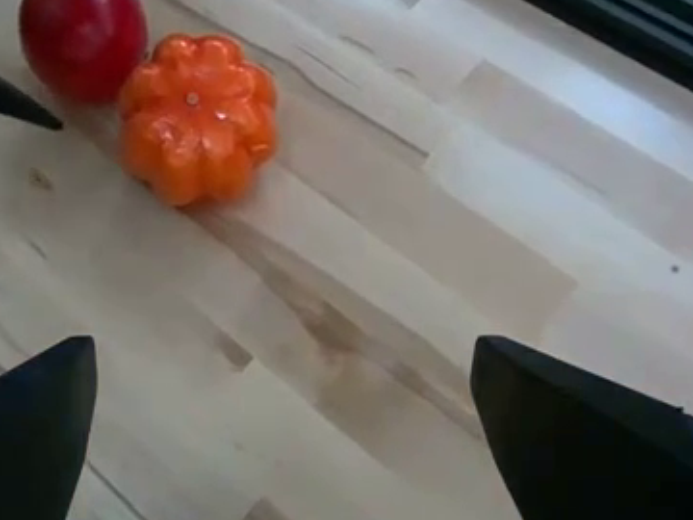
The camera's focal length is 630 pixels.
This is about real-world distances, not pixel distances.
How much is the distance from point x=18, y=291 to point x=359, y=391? Approx. 17.5 centimeters
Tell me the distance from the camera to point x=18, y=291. Approx. 29.4 centimeters
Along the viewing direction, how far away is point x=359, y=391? Approx. 29.4 centimeters
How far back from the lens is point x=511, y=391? Approx. 10.1 centimeters
